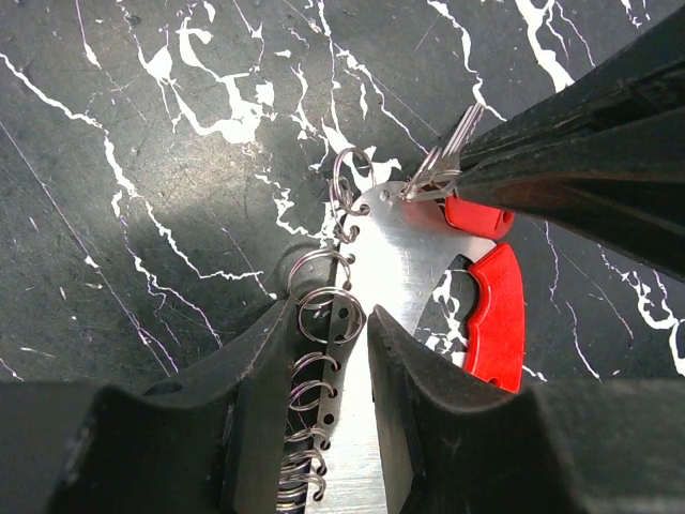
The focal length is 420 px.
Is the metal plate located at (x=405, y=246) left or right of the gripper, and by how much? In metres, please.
0.028 m right.
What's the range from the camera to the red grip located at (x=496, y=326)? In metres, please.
0.172 m.
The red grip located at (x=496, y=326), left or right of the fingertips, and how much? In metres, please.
0.068 m right.
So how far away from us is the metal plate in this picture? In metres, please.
0.160 m.
